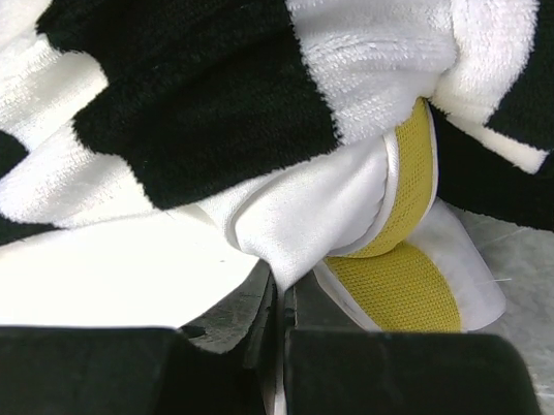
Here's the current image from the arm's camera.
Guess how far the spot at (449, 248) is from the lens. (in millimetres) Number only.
157
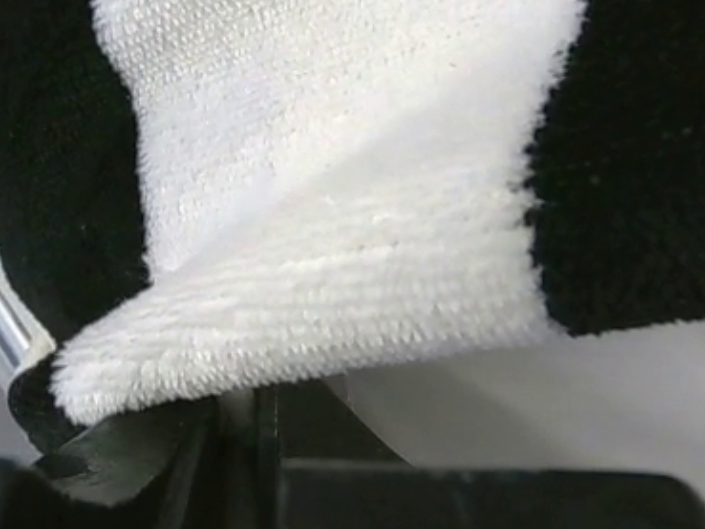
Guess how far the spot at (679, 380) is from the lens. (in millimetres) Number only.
189
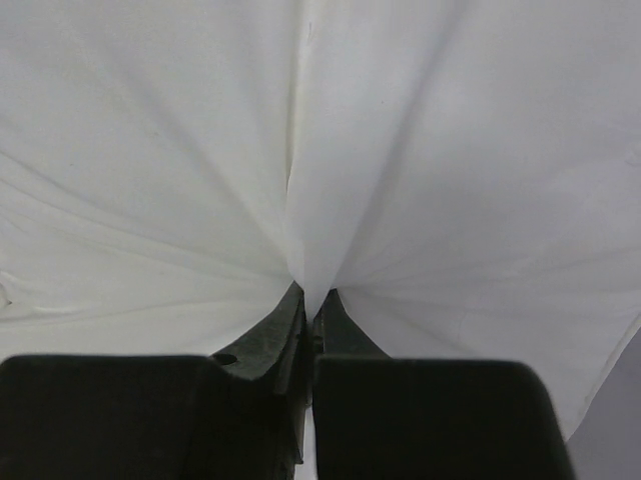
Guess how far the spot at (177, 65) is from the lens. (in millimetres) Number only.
142
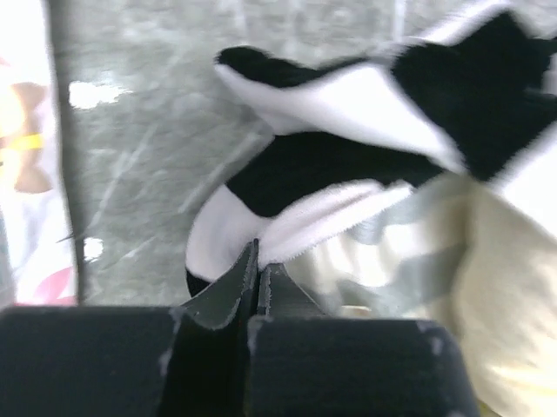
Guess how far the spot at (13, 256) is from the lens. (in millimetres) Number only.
162
